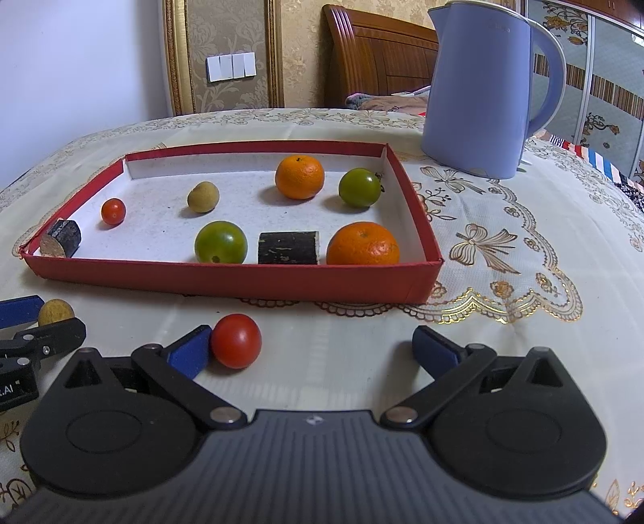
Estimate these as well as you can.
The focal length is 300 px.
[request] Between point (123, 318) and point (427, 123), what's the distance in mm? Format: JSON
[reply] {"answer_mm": 414}
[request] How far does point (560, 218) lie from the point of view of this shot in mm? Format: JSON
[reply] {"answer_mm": 255}
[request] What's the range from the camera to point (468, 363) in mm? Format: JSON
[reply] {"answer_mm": 76}
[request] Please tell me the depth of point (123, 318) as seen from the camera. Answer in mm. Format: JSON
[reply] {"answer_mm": 162}
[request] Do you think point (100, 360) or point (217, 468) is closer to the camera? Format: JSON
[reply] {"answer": "point (217, 468)"}
